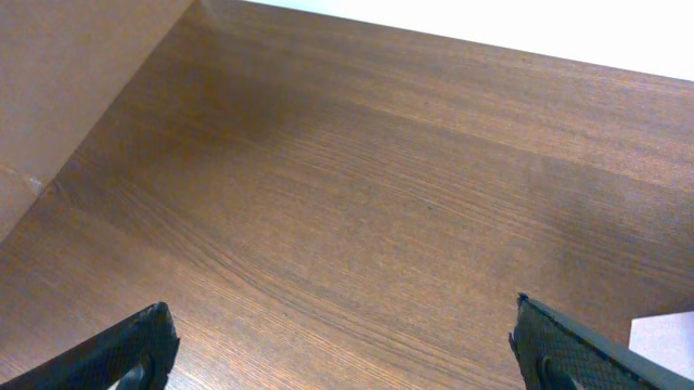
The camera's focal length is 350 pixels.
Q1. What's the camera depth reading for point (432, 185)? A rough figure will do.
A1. roughly 16 inches

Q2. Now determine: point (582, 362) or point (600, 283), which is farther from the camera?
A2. point (600, 283)

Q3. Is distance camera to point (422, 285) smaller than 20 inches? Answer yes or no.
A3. yes

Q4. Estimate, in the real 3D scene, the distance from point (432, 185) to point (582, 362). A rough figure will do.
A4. roughly 14 inches

